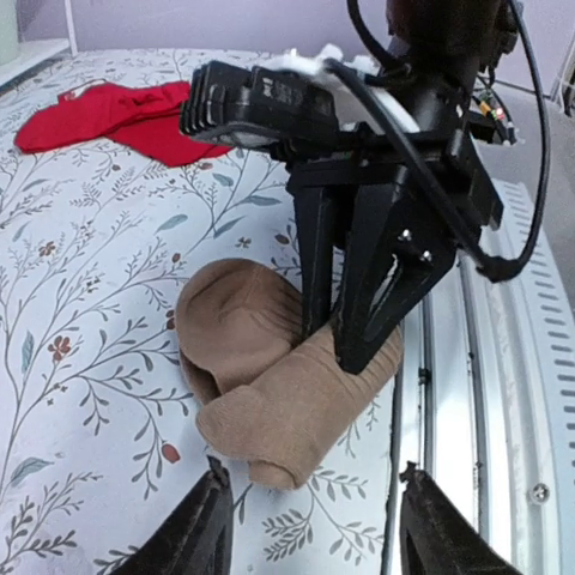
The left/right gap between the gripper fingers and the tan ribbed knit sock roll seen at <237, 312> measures 0.040 meters to the left.
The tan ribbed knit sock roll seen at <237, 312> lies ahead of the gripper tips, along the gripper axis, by 0.117 meters.
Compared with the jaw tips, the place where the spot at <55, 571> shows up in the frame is lower.
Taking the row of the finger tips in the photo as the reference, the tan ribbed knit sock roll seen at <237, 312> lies above it.
